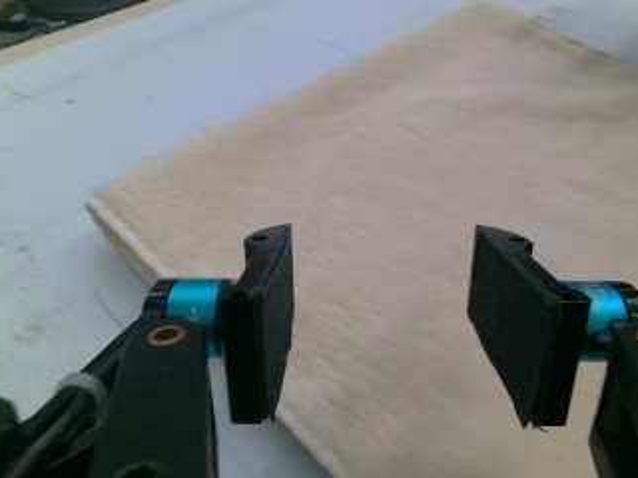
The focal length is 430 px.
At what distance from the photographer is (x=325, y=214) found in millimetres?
238

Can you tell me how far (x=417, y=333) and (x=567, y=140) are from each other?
18.2 centimetres

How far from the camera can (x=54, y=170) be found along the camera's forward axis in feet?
0.886

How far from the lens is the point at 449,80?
32.7 centimetres

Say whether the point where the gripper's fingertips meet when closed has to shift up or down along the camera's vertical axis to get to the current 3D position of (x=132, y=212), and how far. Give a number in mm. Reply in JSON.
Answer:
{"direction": "up", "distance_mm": 22}

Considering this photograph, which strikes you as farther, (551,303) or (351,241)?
(351,241)

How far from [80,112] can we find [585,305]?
1.109ft

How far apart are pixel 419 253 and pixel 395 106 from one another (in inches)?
5.31

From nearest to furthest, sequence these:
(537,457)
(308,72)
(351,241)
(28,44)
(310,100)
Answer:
(537,457)
(351,241)
(310,100)
(308,72)
(28,44)

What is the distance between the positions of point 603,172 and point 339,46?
23.0cm

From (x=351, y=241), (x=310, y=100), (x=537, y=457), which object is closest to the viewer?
(x=537, y=457)

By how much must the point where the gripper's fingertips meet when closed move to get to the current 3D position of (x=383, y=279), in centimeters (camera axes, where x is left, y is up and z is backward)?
(-1.6, -1.2, -9.5)

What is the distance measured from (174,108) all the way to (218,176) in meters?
0.088

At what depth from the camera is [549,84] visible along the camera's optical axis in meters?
0.320

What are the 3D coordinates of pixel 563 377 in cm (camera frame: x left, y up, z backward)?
(-4.2, -2.4, -7.2)

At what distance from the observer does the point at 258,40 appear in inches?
14.95

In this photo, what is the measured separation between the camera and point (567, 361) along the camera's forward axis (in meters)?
0.071

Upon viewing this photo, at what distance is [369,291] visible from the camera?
0.203m

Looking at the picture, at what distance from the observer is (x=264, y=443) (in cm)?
16.1

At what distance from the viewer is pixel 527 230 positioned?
0.225 meters

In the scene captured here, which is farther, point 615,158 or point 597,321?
point 615,158

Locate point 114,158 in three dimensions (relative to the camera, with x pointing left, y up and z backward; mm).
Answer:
(127, 50, -276)

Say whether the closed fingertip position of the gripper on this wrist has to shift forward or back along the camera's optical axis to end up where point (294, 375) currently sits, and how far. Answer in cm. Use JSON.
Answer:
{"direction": "forward", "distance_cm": 6.5}

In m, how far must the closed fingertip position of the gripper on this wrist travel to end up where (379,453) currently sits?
0.084

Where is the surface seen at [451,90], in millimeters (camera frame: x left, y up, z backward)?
(-99, 111, -318)

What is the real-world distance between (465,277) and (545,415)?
0.137 meters

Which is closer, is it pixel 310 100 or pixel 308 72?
pixel 310 100
